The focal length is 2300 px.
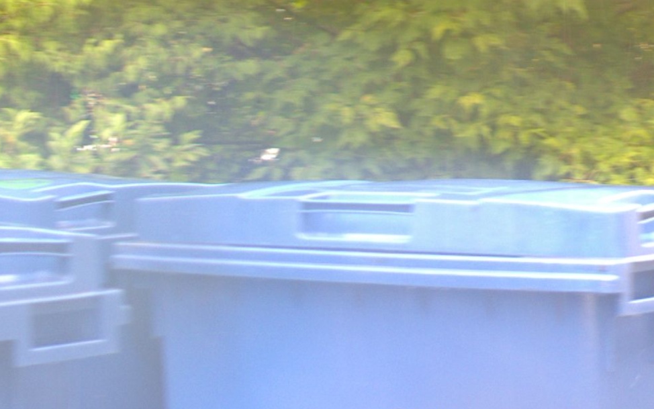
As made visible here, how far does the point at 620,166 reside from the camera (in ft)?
27.7

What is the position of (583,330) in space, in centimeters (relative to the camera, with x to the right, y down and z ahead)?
(45, 22, 401)

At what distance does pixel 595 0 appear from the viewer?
9.89 metres

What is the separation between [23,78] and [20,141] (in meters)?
0.56

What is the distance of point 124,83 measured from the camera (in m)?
8.78

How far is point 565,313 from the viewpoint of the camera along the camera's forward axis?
3981 mm

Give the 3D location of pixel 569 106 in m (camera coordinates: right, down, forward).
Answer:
(0.95, -0.38, 8.99)

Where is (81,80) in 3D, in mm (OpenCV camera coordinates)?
(-876, -442, 8271)

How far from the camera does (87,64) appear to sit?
8.58 meters

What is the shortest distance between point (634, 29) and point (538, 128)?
132cm

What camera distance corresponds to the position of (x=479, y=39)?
28.7ft

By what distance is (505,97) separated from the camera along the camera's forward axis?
29.2 ft

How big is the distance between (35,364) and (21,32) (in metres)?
5.08

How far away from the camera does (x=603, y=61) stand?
9.90m

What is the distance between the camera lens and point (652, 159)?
847cm
